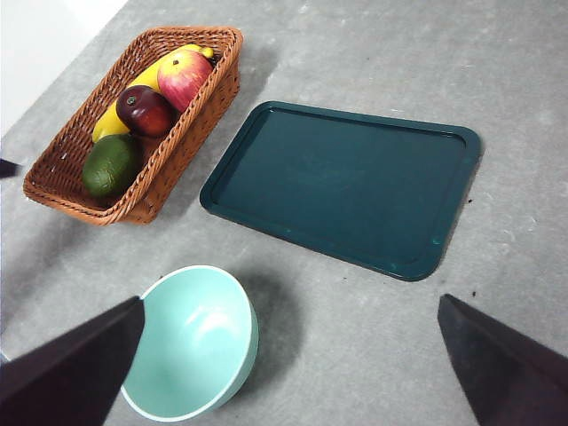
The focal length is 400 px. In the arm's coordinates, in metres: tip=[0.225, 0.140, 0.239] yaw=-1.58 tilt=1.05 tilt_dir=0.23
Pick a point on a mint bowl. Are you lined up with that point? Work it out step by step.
Mint bowl: at (191, 341)
Where the gripper would land if it went straight down: (404, 420)
Offset right in the picture ≈ -0.179 m
Offset up in the picture ≈ 0.071 m
Picture right, in the arm's axes = (cos(yaw), sin(yaw)) = (cos(-1.58), sin(-1.58)) = (-0.009, -1.000)
Picture up, in the arm's axes = (-sin(yaw), cos(yaw)) = (1.000, -0.009)
Move = offset right · picture right + offset up · picture up = -0.179 · (-0.009, -1.000) + 0.071 · (1.000, -0.009) = (0.073, 0.178) m
Goal = tip + move = (0.225, 0.140) + (0.073, 0.178) = (0.298, 0.318) m
Length of the move = √(0.073² + 0.178²) = 0.192 m
Lined up (within 0.02 m)? 0.192 ≥ 0.02, so no
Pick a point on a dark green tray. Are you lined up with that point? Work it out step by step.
Dark green tray: at (345, 182)
Where the gripper would land if it went straight down: (404, 420)
Offset right in the picture ≈ -0.021 m
Offset up in the picture ≈ 0.212 m
Picture right, in the arm's axes = (cos(yaw), sin(yaw)) = (cos(-1.58), sin(-1.58)) = (-0.009, -1.000)
Picture up, in the arm's axes = (-sin(yaw), cos(yaw)) = (1.000, -0.009)
Move = offset right · picture right + offset up · picture up = -0.021 · (-0.009, -1.000) + 0.212 · (1.000, -0.009) = (0.212, 0.019) m
Goal = tip + move = (0.225, 0.140) + (0.212, 0.019) = (0.437, 0.159) m
Length of the move = √(0.212² + 0.019²) = 0.213 m
Lined up (within 0.02 m)? 0.213 ≥ 0.02, so no
